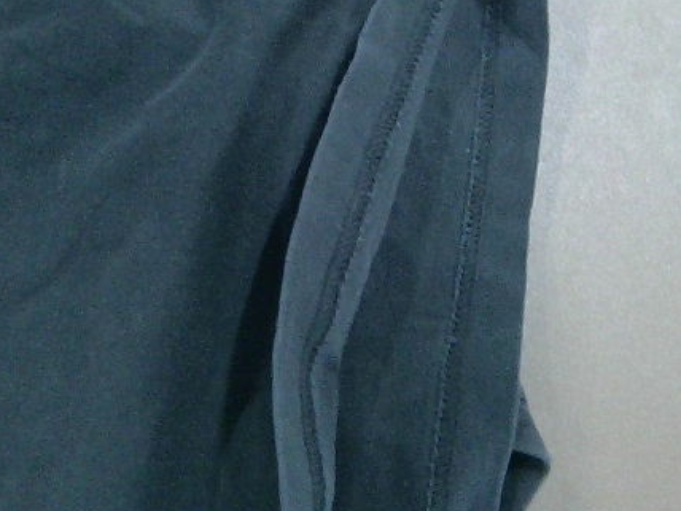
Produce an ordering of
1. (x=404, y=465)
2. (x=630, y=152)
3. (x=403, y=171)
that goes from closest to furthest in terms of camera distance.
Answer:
(x=404, y=465) → (x=403, y=171) → (x=630, y=152)

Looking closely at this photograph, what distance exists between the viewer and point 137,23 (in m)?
0.221

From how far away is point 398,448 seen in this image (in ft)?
0.664

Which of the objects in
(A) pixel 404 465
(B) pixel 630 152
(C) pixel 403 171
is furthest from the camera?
(B) pixel 630 152

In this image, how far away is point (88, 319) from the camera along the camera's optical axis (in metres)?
0.202

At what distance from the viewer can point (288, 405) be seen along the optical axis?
0.190m

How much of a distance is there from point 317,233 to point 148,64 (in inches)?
2.86

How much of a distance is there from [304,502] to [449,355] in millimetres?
59

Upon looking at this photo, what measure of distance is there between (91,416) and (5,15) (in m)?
0.121

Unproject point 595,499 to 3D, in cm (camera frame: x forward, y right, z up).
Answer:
(21.8, 7.5, -7.2)

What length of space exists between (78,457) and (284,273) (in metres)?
0.073

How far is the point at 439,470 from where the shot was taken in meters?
0.200

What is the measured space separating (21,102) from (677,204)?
20.9 cm

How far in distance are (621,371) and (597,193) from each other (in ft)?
0.192

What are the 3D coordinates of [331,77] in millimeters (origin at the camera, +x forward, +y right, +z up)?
(222, -3, 54)

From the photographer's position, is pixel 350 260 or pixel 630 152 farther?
pixel 630 152

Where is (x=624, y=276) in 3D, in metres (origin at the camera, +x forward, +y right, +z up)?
(0.237, 0.091, -0.007)

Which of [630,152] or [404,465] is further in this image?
[630,152]

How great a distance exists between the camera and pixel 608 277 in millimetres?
236

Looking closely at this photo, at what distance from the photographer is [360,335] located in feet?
0.705

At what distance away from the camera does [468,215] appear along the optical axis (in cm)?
23.1

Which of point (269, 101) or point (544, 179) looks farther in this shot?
point (544, 179)

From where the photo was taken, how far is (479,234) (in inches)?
9.04
